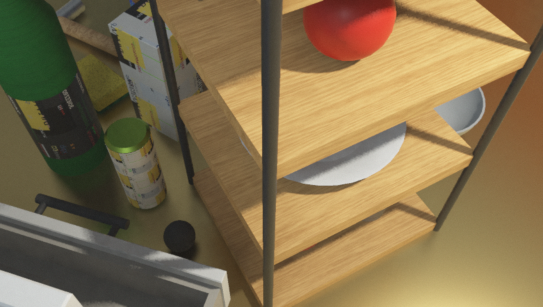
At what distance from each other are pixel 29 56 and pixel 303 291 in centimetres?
40.0

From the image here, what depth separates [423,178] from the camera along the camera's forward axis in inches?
20.77

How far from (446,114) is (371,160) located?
1.053ft

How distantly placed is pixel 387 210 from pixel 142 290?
325 mm

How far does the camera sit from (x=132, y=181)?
2.074 feet

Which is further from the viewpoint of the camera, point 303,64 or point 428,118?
point 428,118

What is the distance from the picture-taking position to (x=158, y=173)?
2.142ft

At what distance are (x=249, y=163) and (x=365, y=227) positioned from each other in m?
0.21

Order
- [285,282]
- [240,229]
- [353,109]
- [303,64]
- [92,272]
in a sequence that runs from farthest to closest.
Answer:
[240,229] → [285,282] → [92,272] → [303,64] → [353,109]

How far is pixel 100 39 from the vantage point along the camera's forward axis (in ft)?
2.79

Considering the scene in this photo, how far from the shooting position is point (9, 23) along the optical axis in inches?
20.63

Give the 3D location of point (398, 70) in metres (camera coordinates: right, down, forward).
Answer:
(0.101, -0.067, 0.413)

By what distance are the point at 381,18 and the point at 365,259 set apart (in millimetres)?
346

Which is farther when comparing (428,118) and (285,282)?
(285,282)

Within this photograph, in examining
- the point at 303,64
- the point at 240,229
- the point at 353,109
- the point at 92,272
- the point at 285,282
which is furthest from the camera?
the point at 240,229

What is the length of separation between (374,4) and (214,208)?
381 mm

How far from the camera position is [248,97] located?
39.4cm

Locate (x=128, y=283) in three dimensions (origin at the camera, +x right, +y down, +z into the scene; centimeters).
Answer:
(-14.3, 12.9, 51.7)

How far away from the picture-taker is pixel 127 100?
0.81 metres

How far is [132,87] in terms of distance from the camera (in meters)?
0.72

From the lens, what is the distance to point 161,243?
662 mm

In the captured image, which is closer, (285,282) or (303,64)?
(303,64)

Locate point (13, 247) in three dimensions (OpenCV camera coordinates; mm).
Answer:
(-271, 99, 544)
